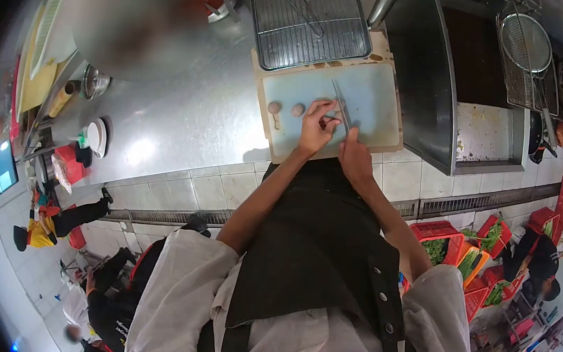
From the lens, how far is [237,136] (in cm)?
63.6

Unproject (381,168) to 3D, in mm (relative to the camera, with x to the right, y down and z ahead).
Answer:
(693, -56, 1400)

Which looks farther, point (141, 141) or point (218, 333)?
point (141, 141)

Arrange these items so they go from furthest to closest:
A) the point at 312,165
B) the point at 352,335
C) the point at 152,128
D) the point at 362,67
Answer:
the point at 152,128, the point at 312,165, the point at 362,67, the point at 352,335

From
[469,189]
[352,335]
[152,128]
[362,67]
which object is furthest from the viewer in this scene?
[469,189]

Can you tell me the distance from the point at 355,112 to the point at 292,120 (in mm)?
170

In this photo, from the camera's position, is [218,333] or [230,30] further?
[230,30]

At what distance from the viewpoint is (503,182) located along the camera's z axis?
3.662 ft

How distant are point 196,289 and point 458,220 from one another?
6.347 feet

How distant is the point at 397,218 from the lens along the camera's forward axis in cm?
42.6

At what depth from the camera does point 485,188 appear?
46.18 inches

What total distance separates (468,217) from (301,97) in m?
1.823

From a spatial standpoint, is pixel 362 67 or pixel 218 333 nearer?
pixel 218 333

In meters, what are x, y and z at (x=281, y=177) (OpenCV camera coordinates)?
(0.000, 0.003, 0.483)

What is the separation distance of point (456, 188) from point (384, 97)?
1360 millimetres

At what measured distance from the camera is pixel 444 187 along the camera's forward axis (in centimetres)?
128.8

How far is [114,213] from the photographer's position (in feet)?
7.356

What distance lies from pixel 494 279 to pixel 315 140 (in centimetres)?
238.1

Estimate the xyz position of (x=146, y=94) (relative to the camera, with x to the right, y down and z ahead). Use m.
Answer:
(-0.522, -0.309, 0.665)

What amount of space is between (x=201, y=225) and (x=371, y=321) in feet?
5.536

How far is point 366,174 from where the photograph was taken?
47.3 centimetres

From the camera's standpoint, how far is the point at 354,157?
484 mm

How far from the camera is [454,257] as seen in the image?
1227 mm
